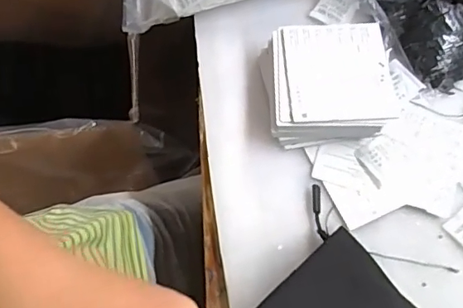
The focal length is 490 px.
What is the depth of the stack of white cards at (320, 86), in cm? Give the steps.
Opposite edges: (265, 86), (394, 86)
Real size ~ 11.8 cm
Size in pixels = 394 - 265 = 129 px
Depth = focal length * real size / size in pixels = 490 * 11.8 / 129 = 44.8 cm
